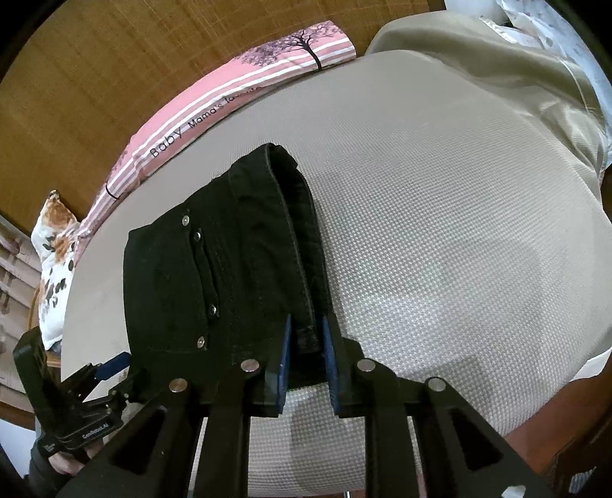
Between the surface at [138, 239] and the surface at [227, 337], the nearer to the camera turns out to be the surface at [227, 337].
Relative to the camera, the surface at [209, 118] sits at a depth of 392 mm.
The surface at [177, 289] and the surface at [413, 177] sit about 241 mm from each other.
